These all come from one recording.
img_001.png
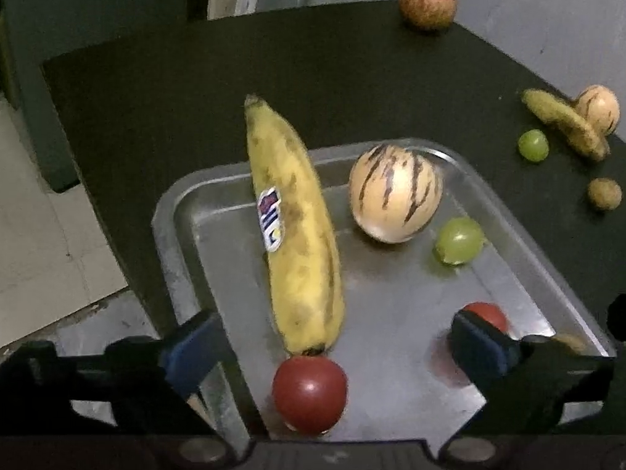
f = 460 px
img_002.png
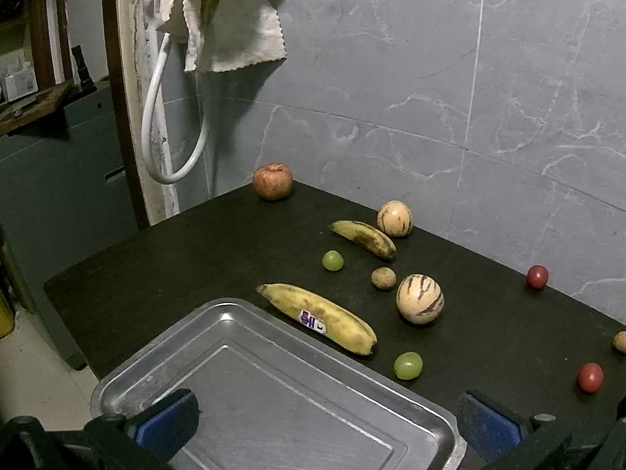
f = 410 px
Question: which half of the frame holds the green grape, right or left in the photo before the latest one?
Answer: right

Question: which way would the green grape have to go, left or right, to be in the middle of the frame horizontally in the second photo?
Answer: left

